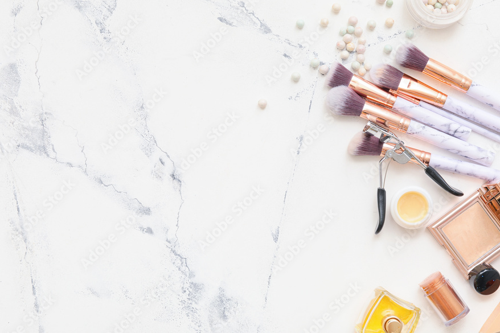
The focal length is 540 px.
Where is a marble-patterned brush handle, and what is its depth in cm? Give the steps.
Location: (451, 143)
Opposite edges: (409, 126), (493, 160)
Apparent size = √((493 − 409)² + (160 − 126)²) = 91 px
Physical size ≈ 8.3 cm
Depth = focal length × physical size / apparent size = 540 × 8.3 / 91 = 49.3 cm
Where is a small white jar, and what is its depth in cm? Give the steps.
Location: (412, 207)
Opposite edges: (404, 227), (419, 186)
Apparent size = √((419 − 404)² + (227 − 186)²) = 44 px
Physical size ≈ 4.0 cm
Depth = focal length × physical size / apparent size = 540 × 4.0 / 44 = 49.1 cm
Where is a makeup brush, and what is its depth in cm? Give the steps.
Location: (402, 124)
Opposite edges: (328, 94), (493, 160)
Apparent size = √((493 − 328)² + (160 − 94)²) = 178 px
Physical size ≈ 16.3 cm
Depth = focal length × physical size / apparent size = 540 × 16.3 / 178 = 49.4 cm
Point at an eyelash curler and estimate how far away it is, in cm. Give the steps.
Location: (402, 159)
Opposite edges: (371, 122), (454, 194)
Apparent size = √((454 − 371)² + (194 − 122)²) = 110 px
Physical size ≈ 9.9 cm
Depth = focal length × physical size / apparent size = 540 × 9.9 / 110 = 48.6 cm
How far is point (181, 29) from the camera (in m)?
0.507
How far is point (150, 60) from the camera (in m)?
0.507
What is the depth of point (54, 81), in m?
0.508
